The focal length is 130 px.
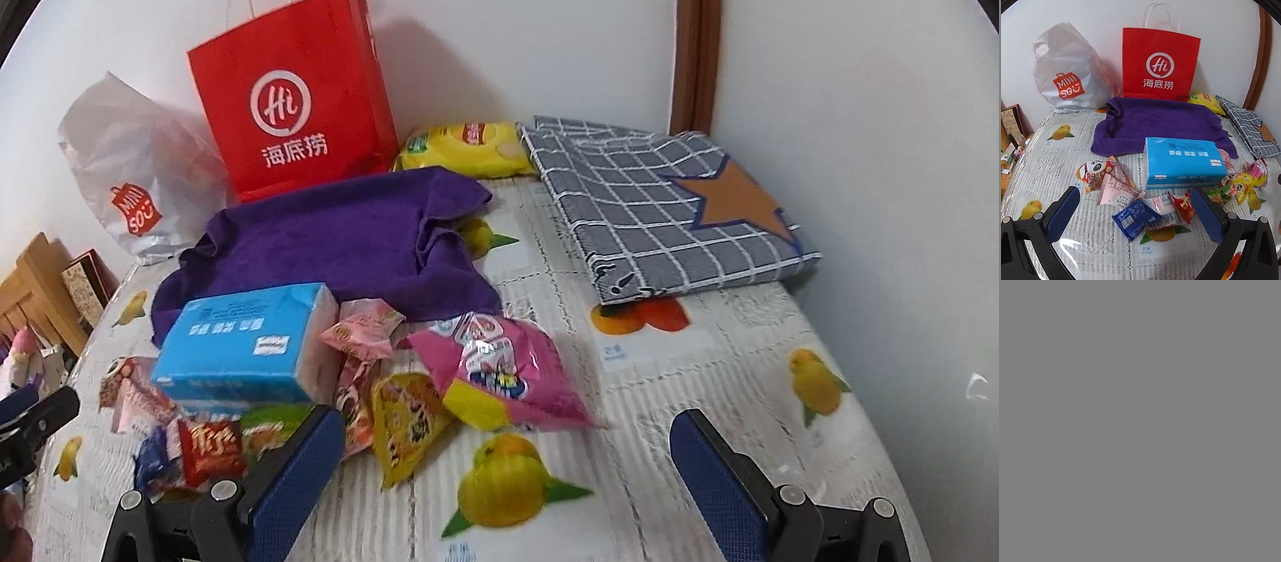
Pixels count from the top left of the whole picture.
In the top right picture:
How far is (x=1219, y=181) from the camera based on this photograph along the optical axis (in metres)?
0.220

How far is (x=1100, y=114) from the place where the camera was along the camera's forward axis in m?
0.402

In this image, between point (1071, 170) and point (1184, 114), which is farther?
point (1184, 114)

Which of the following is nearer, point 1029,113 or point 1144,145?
point 1144,145

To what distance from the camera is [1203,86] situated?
525 mm

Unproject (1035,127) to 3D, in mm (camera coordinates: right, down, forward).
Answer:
(-594, -87, 574)

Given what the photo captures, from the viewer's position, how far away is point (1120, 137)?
0.322 meters

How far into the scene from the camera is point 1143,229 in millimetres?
174

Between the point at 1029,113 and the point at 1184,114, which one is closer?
the point at 1184,114

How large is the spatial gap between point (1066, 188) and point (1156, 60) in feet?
1.324

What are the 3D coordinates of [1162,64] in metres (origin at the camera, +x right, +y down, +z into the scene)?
(0.066, -0.228, 0.351)

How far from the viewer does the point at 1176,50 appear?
317 millimetres

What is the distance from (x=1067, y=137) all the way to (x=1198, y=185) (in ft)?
1.101

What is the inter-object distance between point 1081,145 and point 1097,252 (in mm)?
239

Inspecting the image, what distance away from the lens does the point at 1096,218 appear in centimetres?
18.2

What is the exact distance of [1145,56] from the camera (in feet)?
1.094

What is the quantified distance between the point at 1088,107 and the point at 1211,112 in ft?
1.384
